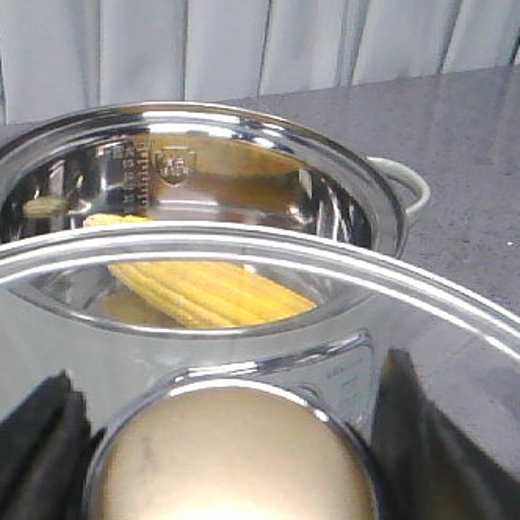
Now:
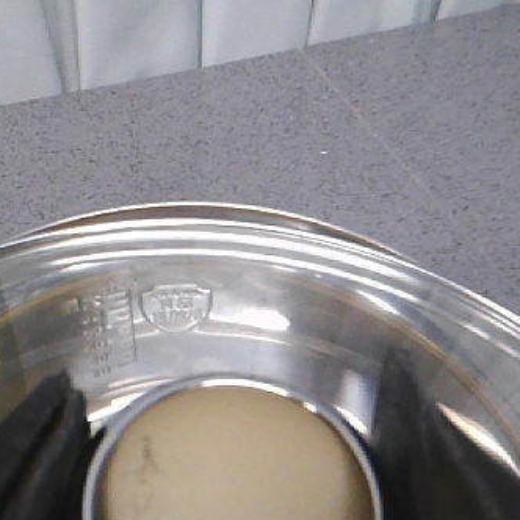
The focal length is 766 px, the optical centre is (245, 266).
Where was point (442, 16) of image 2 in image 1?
[356, 82]
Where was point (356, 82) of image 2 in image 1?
[293, 115]
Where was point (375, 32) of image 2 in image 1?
[308, 89]
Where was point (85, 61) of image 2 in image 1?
[104, 92]
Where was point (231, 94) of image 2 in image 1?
hidden
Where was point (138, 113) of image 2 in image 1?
hidden
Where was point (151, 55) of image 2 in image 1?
[149, 92]
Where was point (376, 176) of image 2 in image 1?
hidden
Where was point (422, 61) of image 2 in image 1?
[340, 106]
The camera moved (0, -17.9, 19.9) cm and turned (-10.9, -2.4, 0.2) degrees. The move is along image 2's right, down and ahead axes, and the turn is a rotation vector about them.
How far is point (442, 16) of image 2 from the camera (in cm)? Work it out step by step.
In image 1: (356, 82)
Lens distortion: small
With the camera's turn undone = (356, 82) rotated by (10.9, 2.4, -0.2) degrees = (397, -84)
Disparity in y = -84 - 16 = -100 px
Pixels from centre = -84 - 266 = -350 px
Depth = (focal length * move down - pixels from centre * move ahead) / disparity = (766 * (-17.9) - (-350) * 19.9) / (-100) = (-13711.4 - (-6965)) / (-100) = -6746.4 / (-100) = 67.5 cm
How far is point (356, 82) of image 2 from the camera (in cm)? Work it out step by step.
In image 1: (293, 115)
Lens distortion: small
With the camera's turn undone = (293, 115) rotated by (10.9, 2.4, -0.2) degrees = (328, -45)
Disparity in y = -45 - 82 = -127 px
Pixels from centre = -45 - 266 = -311 px
Depth = (focal length * move down - pixels from centre * move ahead) / disparity = (766 * (-17.9) - (-311) * 19.9) / (-127) = (-13711.4 - (-6188.9)) / (-127) = -7522.5 / (-127) = 59.2 cm
